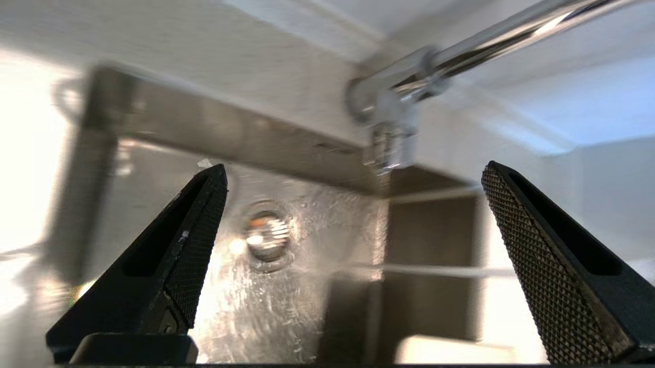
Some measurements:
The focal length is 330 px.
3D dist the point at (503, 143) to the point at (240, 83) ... 39.7 cm.
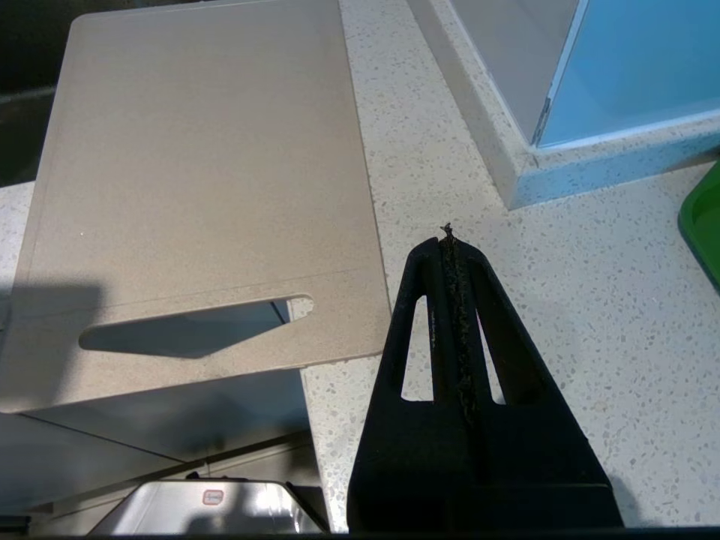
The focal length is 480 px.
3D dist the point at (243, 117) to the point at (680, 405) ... 37.2 cm.
